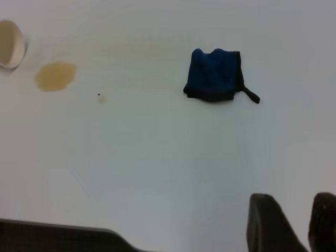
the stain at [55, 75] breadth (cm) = 7.6
